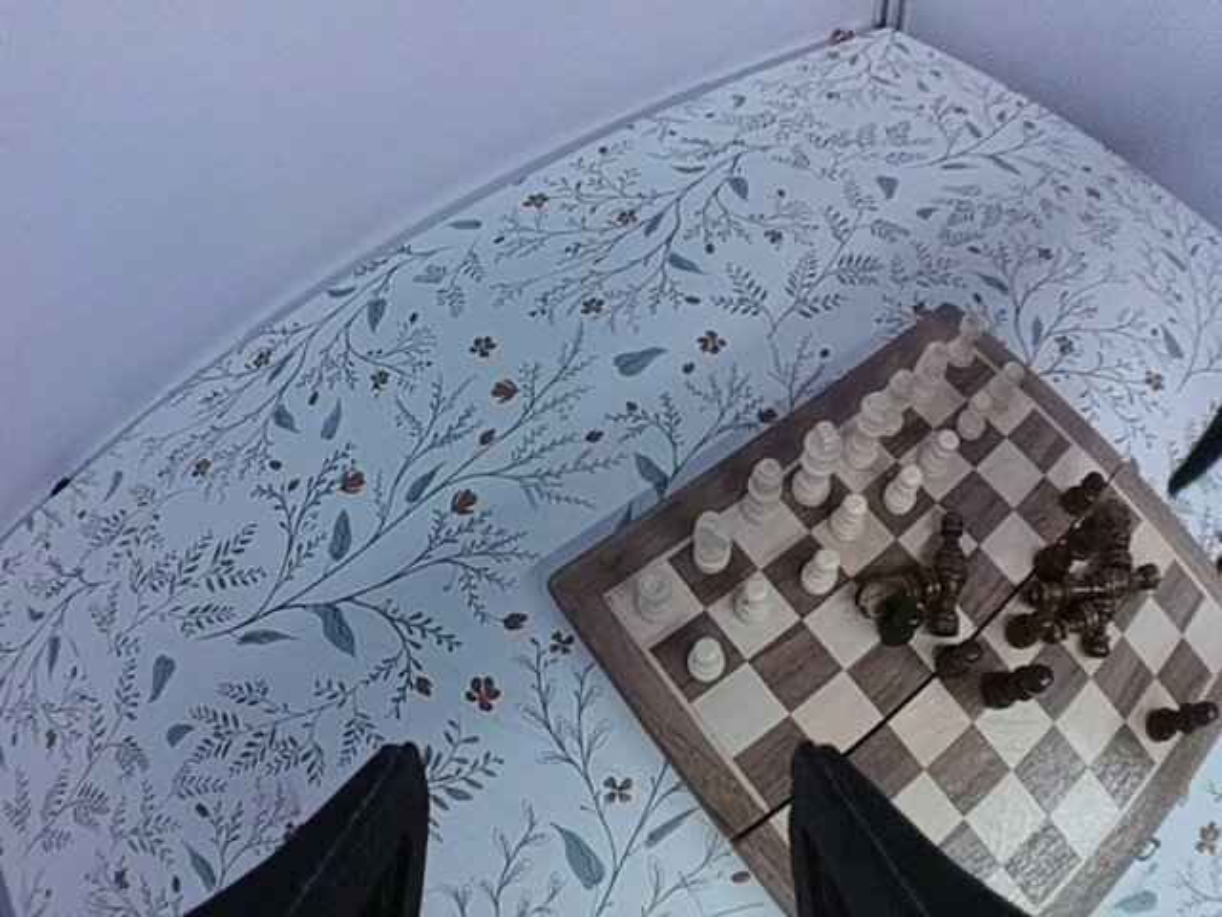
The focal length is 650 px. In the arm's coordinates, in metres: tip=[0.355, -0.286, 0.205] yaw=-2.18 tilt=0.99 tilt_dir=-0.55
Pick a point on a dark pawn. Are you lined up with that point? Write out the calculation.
Dark pawn: pixel (1003, 688)
Spot straight below the gripper: (654, 794)
Error right in the image ≈ 0.152 m
Error up in the image ≈ 0.027 m
Image right, in the arm's axes = (cos(yaw), sin(yaw)) = (cos(-2.18), sin(-2.18)) = (-0.572, -0.820)
Image up, in the arm's axes = (-sin(yaw), cos(yaw)) = (0.820, -0.572)
Move = error right * image right + error up * image up = 0.152 * (-0.572, -0.820) + 0.027 * (0.820, -0.572) = (-0.065, -0.140) m
Goal = tip + move = (0.355, -0.286) + (-0.065, -0.140) = (0.290, -0.426) m
Distance to move = sqrt((-0.065)^2 + (-0.140)^2) = 0.154 m
Lined up (within 0.02 m)? 0.154 >= 0.02, so no
